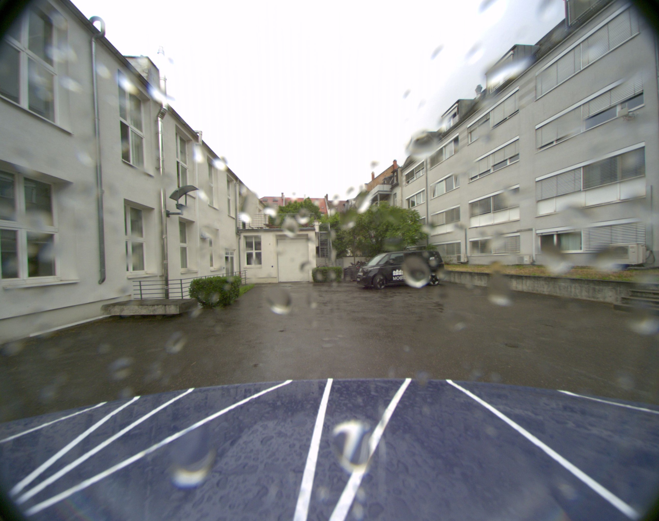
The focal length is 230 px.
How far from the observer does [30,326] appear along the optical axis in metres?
4.76

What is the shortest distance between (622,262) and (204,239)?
18898mm

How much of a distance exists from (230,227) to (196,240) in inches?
190

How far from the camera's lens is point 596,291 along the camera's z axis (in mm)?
6847

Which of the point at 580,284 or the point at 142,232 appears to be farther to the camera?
the point at 142,232

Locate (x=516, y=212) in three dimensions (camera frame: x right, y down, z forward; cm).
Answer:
(1211, -330, 1510)

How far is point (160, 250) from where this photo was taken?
28.2ft

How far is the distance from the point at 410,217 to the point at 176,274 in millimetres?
21496

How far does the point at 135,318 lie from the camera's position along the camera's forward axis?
5846 millimetres

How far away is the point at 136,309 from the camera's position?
612 centimetres

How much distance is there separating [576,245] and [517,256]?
2.95 m

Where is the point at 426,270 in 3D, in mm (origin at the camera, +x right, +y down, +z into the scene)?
(4909, 396, 11904)

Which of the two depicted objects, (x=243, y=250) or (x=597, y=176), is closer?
(x=597, y=176)

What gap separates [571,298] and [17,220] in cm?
1476

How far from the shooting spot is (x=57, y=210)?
554 centimetres

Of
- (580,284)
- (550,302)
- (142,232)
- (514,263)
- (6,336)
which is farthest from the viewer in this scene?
(514,263)

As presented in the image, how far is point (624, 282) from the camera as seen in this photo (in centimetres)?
699

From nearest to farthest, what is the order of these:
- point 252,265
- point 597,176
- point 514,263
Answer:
point 597,176 < point 514,263 < point 252,265

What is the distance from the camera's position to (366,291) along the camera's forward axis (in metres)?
11.9

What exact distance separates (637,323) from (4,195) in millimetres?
14137

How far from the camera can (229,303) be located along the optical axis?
25.7 feet

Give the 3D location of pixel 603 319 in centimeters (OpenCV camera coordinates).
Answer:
(670, 139, 569)
